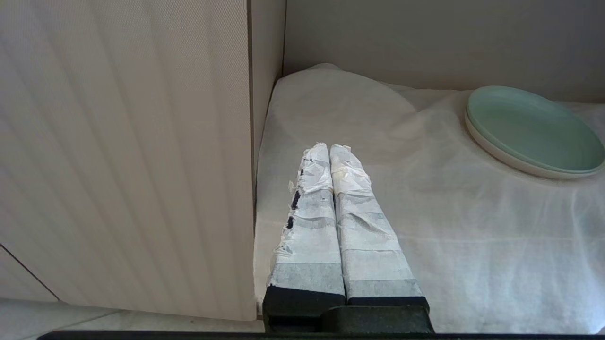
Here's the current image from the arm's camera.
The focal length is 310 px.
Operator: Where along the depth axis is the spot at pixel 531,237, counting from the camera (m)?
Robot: I'd say 0.382 meters.
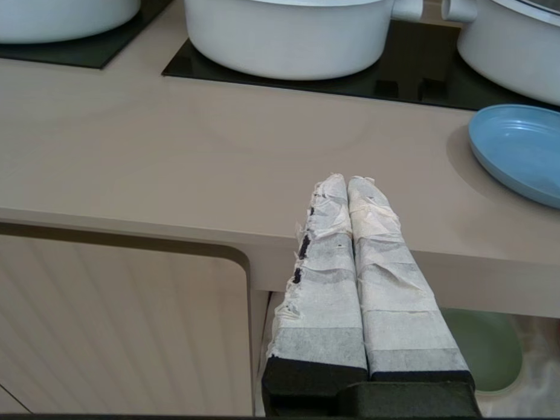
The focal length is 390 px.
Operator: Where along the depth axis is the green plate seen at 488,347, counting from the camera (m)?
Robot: I'd say 0.716 meters.
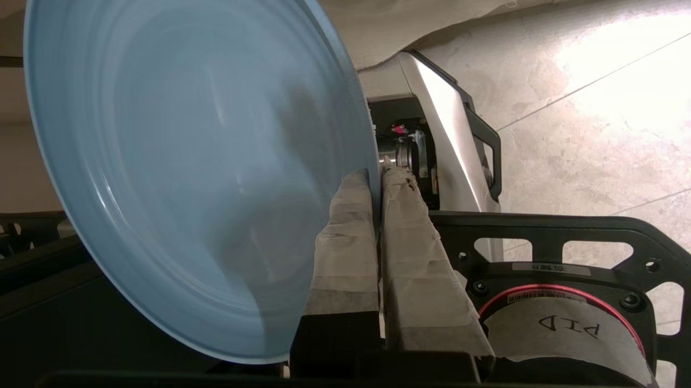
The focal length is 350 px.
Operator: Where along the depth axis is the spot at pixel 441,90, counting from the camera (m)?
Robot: I'd say 0.745 meters.
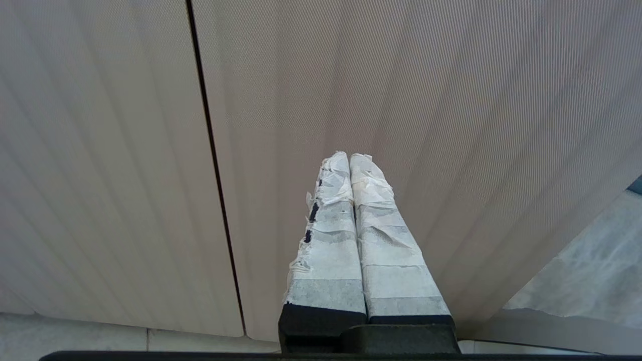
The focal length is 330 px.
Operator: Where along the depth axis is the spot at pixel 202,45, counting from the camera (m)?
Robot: I'd say 0.239 meters.
